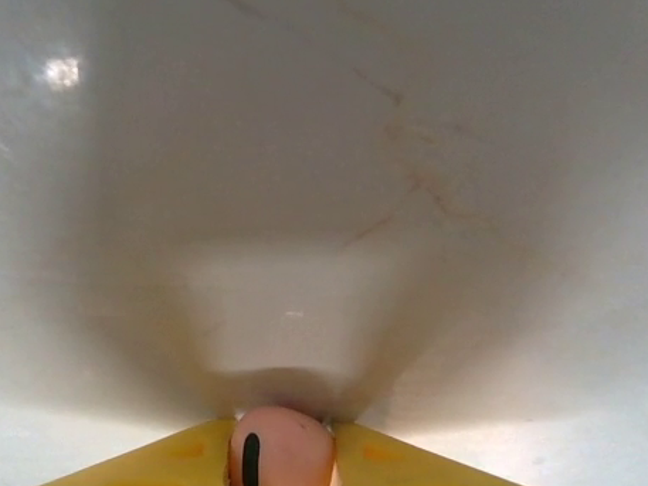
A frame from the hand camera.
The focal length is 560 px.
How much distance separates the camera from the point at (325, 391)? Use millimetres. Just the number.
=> 80
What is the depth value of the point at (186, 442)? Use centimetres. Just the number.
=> 7.9
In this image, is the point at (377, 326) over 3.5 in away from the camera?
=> no
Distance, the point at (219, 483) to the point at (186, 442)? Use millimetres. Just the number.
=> 14
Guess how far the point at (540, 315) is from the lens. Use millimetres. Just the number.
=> 65
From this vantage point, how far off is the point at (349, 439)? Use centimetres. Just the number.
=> 8.1
